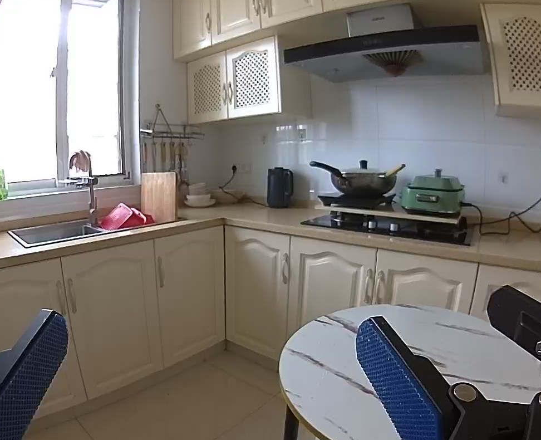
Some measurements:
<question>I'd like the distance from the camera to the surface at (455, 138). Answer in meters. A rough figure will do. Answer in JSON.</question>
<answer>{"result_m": 1.7}</answer>
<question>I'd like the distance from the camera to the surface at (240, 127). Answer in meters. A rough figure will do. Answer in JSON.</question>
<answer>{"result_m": 2.5}</answer>
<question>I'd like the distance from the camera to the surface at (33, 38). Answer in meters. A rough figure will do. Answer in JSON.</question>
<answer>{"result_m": 1.5}</answer>
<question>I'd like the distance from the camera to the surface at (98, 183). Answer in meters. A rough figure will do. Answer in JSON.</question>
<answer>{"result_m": 1.8}</answer>
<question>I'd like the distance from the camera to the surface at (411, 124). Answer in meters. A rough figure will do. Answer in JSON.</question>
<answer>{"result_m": 1.8}</answer>
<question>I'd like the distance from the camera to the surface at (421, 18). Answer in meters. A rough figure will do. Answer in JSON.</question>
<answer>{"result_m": 1.4}</answer>
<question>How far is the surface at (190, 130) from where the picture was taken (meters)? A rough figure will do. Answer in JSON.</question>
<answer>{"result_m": 2.3}</answer>
